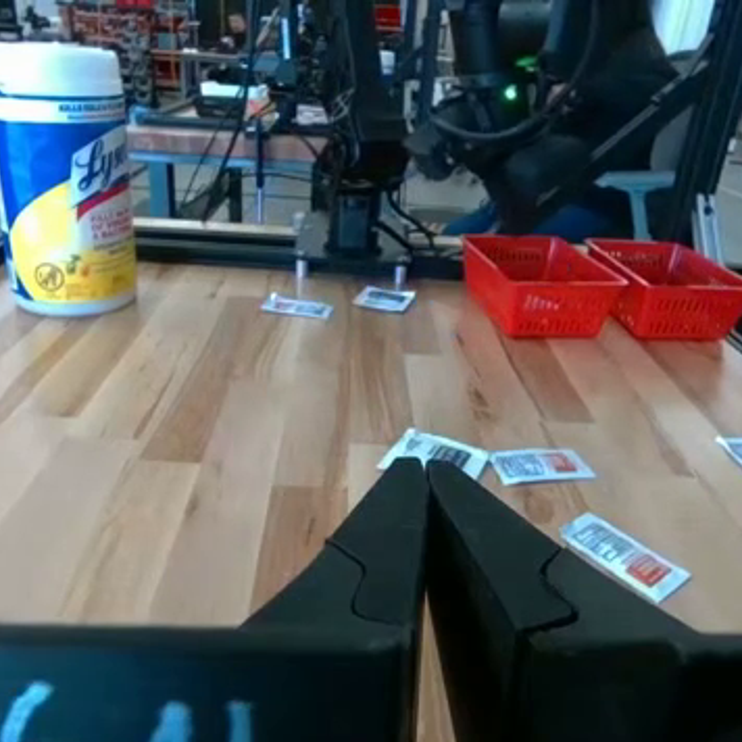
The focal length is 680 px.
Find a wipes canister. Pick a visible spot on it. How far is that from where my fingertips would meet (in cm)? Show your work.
Where the fingertips would meet: at (434, 500), depth: about 11.0 cm
Wipes canister: at (48, 84), depth: about 50.1 cm
Forward = object depth - fingertip depth = 50.1 - 11.0 = 39.1 cm
Right of the fingertips: about -25.2 cm
Down from the fingertips: about -24.2 cm
Distance = sqrt(forward^2 + right^2 + down^2) = sqrt(39.1^2 + (-25.2)^2 + (-24.2)^2) = 52.4 cm
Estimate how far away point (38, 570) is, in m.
0.32
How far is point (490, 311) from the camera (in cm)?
64.9
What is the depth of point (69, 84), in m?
0.51
